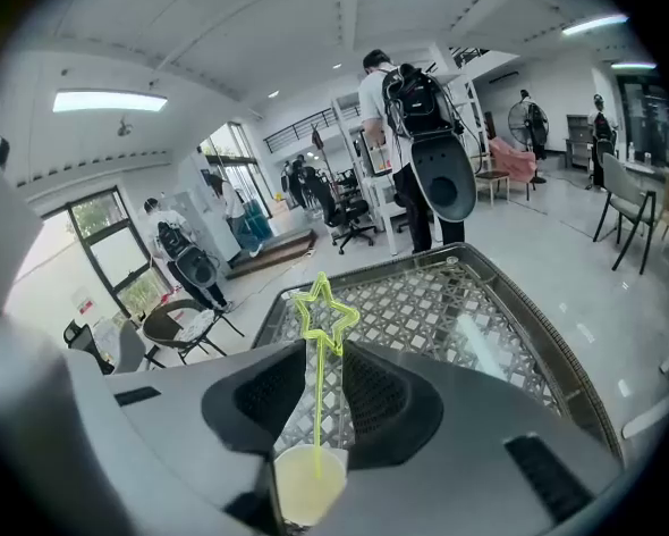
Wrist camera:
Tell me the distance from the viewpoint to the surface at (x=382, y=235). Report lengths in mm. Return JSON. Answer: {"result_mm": 2145}
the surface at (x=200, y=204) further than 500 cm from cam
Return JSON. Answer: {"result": false}
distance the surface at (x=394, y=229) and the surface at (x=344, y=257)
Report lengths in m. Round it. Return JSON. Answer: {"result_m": 0.76}
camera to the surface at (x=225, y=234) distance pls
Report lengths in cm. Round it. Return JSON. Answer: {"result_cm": 309}
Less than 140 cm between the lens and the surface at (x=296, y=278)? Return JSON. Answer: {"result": false}
